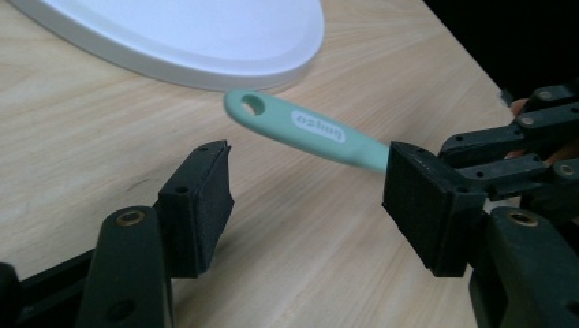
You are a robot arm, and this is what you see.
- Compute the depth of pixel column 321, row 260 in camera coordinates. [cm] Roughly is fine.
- 14 cm
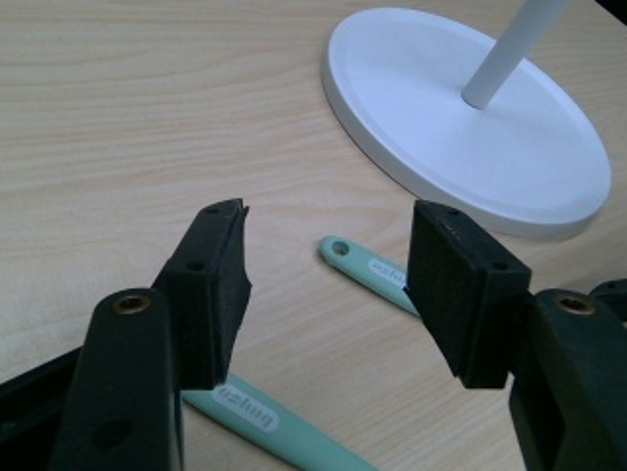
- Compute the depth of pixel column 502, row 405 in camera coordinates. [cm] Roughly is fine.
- 18 cm
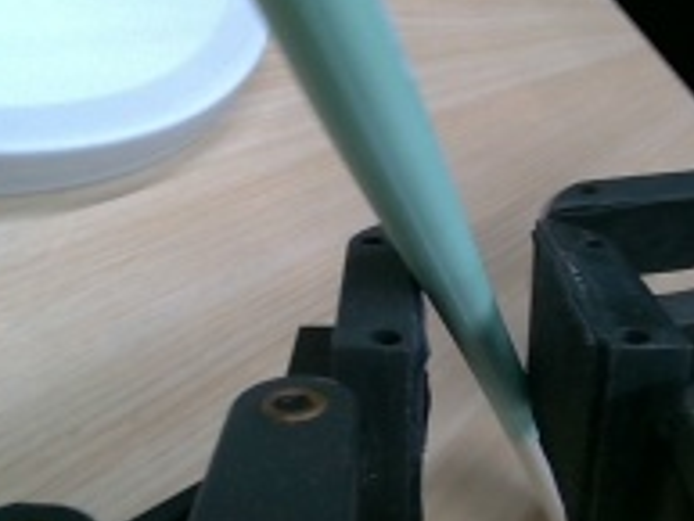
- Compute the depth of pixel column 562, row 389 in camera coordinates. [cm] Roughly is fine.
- 9 cm
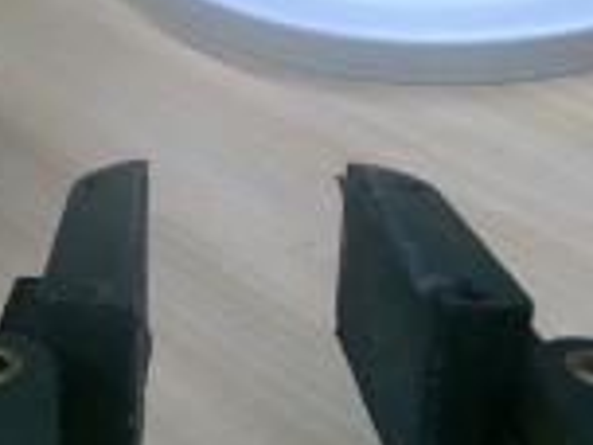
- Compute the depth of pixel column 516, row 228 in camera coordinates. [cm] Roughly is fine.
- 17 cm
